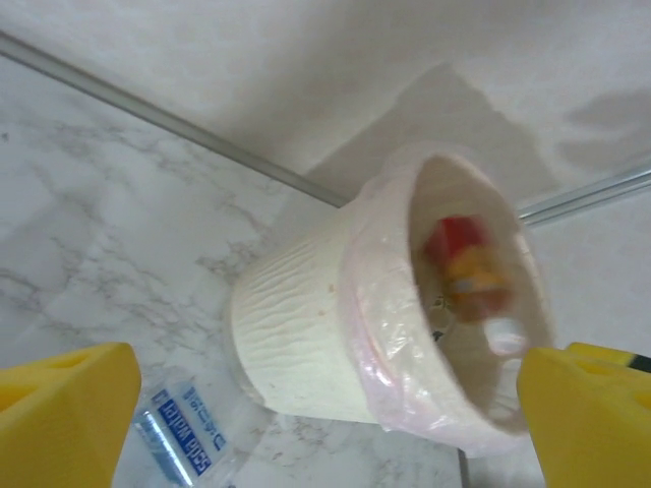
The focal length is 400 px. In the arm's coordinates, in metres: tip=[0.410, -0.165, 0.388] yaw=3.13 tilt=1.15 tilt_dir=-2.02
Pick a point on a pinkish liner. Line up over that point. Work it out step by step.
Pinkish liner: at (381, 336)
Going straight down, the gripper lands at: (31, 413)
Offset right in the image ≈ 0.155 m
Offset up in the image ≈ 0.052 m
Image right, in the arm's axes = (cos(yaw), sin(yaw)) = (cos(3.13), sin(3.13)) = (-1.000, 0.012)
Image up, in the arm's axes = (-sin(yaw), cos(yaw)) = (-0.012, -1.000)
Move = offset right × image right + offset up × image up = 0.155 × (-1.000, 0.012) + 0.052 × (-0.012, -1.000) = (-0.156, -0.050) m
Target = tip + move = (0.410, -0.165) + (-0.156, -0.050) = (0.254, -0.215) m
Distance to move = √((-0.156)² + (-0.050)²) = 0.164 m
Lined up to begin with (within 0.02 m)? 0.164 ≥ 0.02, so no
